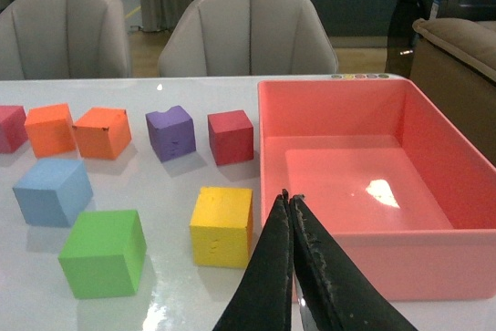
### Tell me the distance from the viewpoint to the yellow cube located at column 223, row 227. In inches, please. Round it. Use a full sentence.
Measured from the camera, the yellow cube located at column 223, row 227 is 14in away.

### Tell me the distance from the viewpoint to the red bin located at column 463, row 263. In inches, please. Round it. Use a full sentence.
Measured from the camera, the red bin located at column 463, row 263 is 13in away.

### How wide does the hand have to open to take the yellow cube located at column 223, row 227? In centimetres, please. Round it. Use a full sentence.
A gripper closing on the yellow cube located at column 223, row 227 needs an opening of about 6cm.

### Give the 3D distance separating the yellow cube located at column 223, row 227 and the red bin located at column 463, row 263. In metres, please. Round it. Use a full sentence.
The yellow cube located at column 223, row 227 and the red bin located at column 463, row 263 sit about 0.22m from each other.

